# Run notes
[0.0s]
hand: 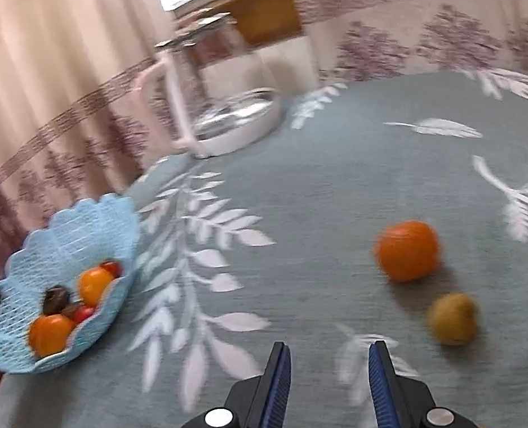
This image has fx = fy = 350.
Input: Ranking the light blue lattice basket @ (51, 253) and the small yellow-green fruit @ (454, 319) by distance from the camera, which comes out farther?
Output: the light blue lattice basket
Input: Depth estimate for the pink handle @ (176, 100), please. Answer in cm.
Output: roughly 46.1 cm
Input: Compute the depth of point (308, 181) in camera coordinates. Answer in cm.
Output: roughly 33.3 cm
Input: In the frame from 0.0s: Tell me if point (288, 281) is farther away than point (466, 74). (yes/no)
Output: no
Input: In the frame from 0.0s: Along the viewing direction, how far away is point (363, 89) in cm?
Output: roughly 49.3 cm
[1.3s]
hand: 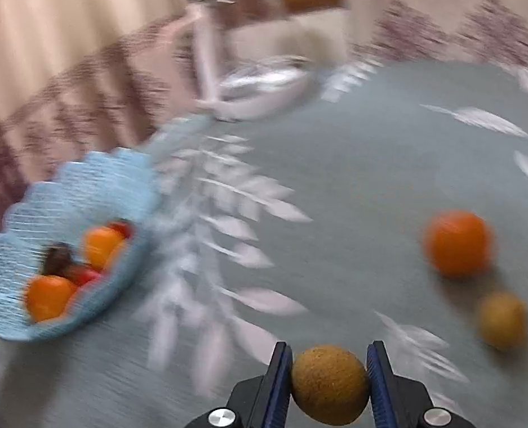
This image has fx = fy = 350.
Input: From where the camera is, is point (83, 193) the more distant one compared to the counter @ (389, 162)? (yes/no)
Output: yes
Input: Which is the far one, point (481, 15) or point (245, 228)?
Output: point (481, 15)
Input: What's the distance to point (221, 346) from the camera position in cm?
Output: roughly 19.2 cm
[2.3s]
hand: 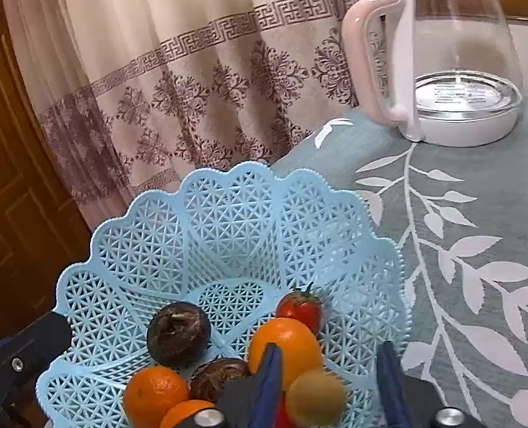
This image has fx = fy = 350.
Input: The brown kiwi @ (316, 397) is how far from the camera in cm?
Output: roughly 12.5 cm
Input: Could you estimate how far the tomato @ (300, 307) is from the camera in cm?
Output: roughly 17.9 cm
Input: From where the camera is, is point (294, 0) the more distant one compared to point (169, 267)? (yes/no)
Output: yes
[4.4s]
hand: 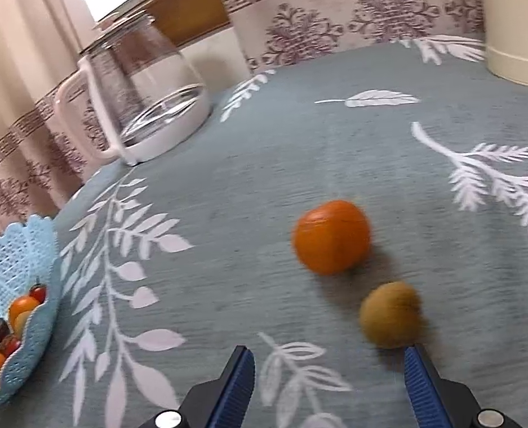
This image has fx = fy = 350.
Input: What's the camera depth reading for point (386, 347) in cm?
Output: roughly 12.5 cm
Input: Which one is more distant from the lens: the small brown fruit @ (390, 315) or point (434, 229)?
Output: point (434, 229)
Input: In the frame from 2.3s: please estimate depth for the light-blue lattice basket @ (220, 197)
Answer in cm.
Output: roughly 25.0 cm
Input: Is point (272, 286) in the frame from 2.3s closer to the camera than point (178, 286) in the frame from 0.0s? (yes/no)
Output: yes
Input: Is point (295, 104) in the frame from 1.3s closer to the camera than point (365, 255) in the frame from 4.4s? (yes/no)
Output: no
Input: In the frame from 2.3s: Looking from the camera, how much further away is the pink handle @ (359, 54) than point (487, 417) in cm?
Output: roughly 15.8 cm
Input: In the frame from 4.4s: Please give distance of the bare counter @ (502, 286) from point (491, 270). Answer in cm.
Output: roughly 1.0 cm
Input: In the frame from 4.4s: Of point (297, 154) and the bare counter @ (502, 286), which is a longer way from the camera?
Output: point (297, 154)
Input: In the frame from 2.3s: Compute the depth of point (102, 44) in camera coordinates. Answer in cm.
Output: roughly 93.1 cm
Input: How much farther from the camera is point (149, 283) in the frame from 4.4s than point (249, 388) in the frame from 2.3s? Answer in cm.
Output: 15.1 cm
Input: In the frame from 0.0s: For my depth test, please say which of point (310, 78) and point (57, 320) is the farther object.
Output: point (310, 78)
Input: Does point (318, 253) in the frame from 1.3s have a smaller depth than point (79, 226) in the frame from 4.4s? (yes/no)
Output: yes
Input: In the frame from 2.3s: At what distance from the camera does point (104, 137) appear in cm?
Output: roughly 125.3 cm
